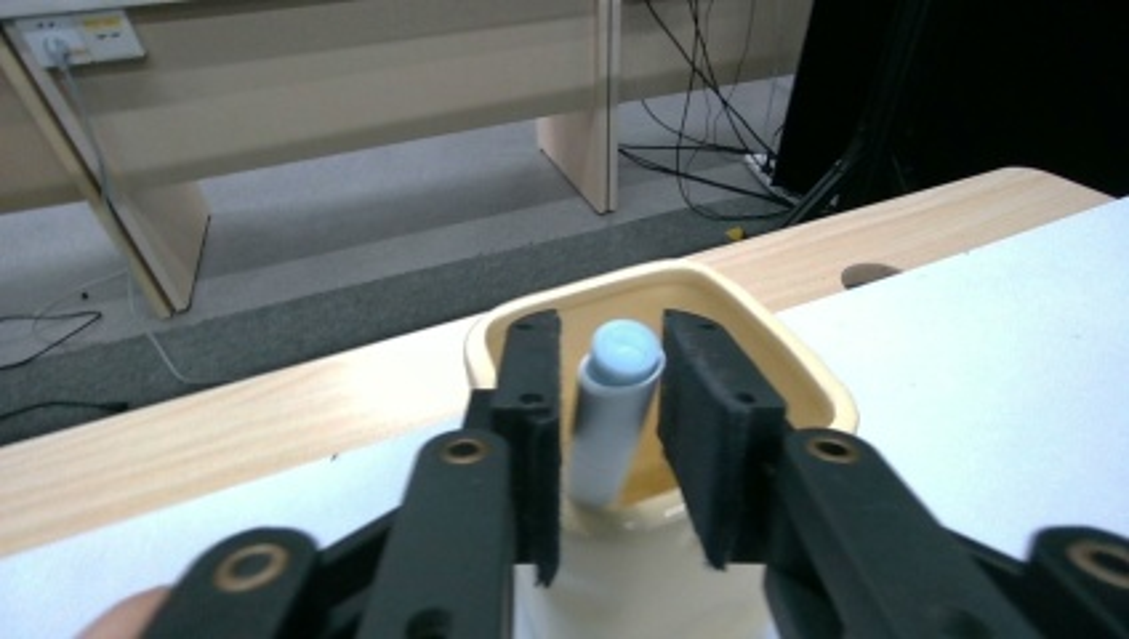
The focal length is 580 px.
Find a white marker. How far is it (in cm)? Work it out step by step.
Position in the image: (621, 366)
Opposite edges: (578, 402), (641, 424)
Apparent size = sqrt((641 - 578)^2 + (424 - 402)^2) = 67 px
Physical size ≈ 1.2 cm
Depth = focal length * physical size / apparent size = 580 * 1.2 / 67 = 10.4 cm
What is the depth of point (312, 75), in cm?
129.4
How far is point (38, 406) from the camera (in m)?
1.28
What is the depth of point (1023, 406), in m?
0.28
